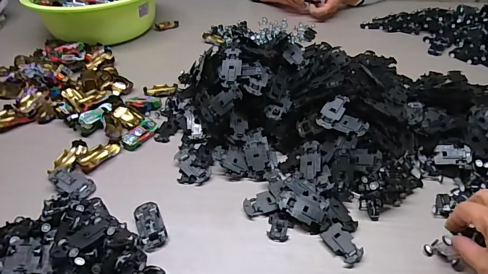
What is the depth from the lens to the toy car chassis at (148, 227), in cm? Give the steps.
Opposite edges: (142, 203), (157, 248)
True size across the view ≈ 5.8 cm
Size in the image = √((157 - 142)² + (248 - 203)²) = 47 px
Focal length ≈ 330 px
Depth = focal length × true size / size in the image = 330 × 5.8 / 47 = 40.7 cm
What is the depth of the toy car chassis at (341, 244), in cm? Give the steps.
Opposite edges: (328, 228), (360, 261)
True size across the view ≈ 5.3 cm
Size in the image = √((360 - 328)² + (261 - 228)²) = 46 px
Depth = focal length × true size / size in the image = 330 × 5.3 / 46 = 38.0 cm
